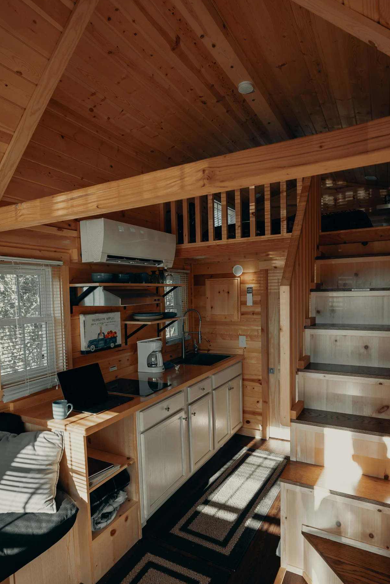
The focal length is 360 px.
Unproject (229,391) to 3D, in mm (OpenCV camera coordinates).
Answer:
(372, 1086, 3850)

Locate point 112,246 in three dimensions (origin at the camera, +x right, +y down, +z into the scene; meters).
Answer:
(-0.62, -0.34, 2.80)

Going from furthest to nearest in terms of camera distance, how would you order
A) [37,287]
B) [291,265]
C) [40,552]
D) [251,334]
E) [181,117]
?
[251,334]
[181,117]
[37,287]
[291,265]
[40,552]

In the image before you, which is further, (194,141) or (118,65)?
(194,141)

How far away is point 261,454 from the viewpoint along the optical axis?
3704 millimetres

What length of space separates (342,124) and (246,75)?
4.44 ft

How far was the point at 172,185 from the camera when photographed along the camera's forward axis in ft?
4.21

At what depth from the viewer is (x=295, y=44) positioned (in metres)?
2.52

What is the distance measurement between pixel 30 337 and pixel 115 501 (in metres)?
1.27

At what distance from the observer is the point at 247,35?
97.5 inches

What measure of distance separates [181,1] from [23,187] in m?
1.49

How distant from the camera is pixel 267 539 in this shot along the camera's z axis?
7.87 ft

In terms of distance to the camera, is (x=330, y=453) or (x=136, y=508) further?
(x=136, y=508)

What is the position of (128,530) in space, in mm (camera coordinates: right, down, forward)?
(-446, 1624, 2360)

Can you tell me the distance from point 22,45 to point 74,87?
737mm

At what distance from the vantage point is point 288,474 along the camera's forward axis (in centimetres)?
195

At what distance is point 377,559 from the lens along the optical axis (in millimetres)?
1641

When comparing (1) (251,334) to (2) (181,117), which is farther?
(1) (251,334)

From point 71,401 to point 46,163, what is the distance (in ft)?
5.48

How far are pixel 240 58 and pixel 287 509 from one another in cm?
293

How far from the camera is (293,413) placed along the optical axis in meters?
2.06

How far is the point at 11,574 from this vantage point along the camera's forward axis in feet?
5.22

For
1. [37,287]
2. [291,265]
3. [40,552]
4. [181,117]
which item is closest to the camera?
[40,552]
